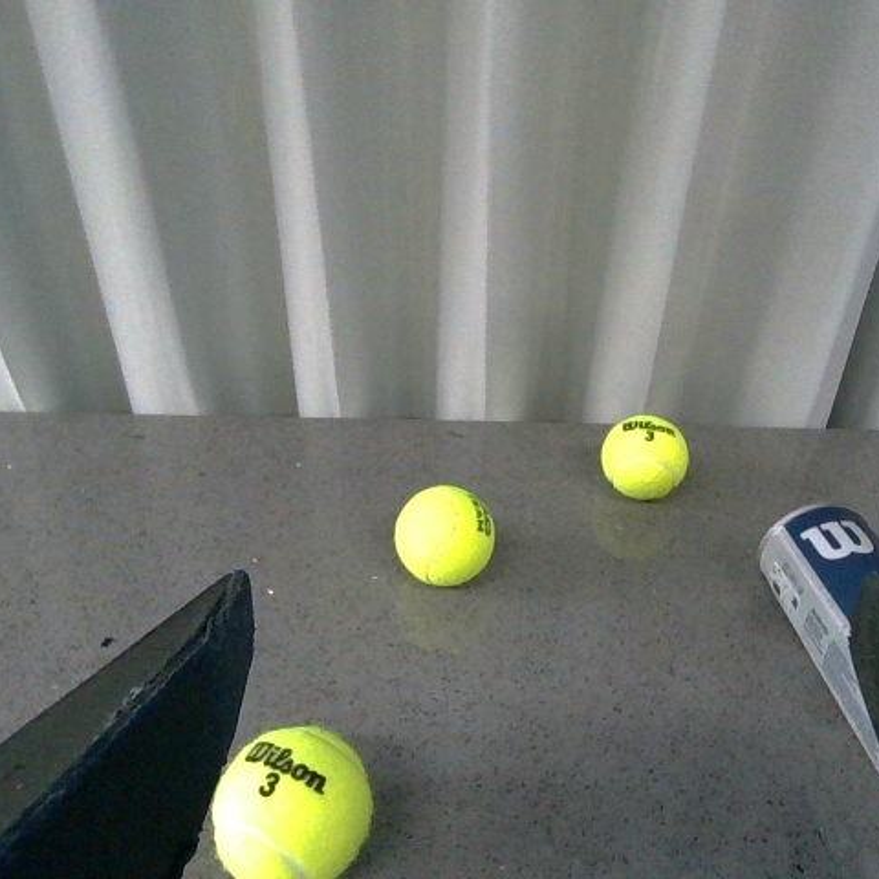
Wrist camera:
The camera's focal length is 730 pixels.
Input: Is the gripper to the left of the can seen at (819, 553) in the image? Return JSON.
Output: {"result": true}
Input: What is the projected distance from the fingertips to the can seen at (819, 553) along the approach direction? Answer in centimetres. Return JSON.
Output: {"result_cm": 26.2}
